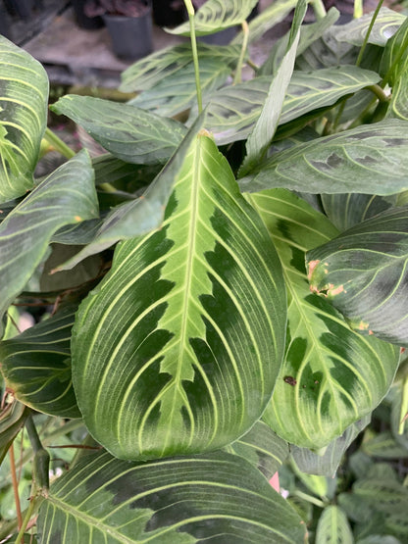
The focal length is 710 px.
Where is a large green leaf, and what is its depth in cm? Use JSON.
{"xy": [184, 323], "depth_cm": 32.3}
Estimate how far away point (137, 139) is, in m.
0.361
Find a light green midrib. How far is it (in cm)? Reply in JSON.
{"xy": [188, 282], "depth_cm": 31.8}
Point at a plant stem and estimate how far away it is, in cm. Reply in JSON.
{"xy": [15, 486], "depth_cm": 38.0}
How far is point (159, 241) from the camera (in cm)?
31.1
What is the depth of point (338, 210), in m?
0.402
